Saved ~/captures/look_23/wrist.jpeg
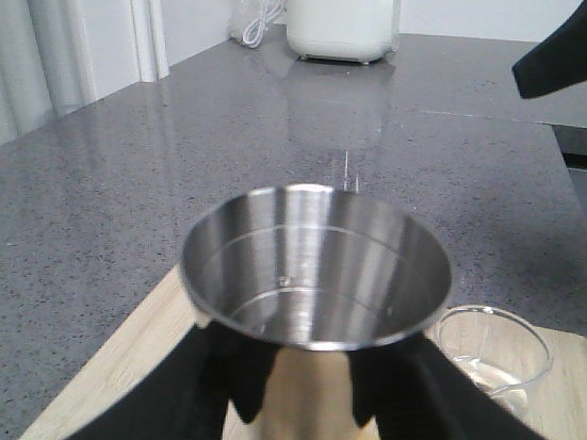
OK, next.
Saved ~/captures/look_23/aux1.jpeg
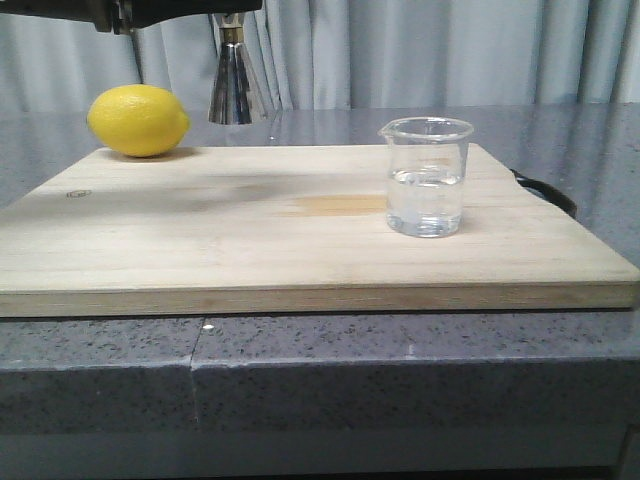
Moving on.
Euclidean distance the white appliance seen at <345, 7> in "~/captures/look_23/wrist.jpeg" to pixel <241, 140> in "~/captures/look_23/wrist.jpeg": 433 millimeters
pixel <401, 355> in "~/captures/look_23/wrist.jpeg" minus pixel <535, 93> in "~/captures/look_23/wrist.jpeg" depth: -203 millimeters
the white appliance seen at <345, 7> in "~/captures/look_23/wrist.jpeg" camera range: 930 millimeters
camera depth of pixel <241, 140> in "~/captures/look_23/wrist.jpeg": 644 millimeters
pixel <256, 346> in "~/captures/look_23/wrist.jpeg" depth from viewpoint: 78 millimeters
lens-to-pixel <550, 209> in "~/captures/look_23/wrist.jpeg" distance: 506 millimeters
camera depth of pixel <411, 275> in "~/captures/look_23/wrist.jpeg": 101 millimeters
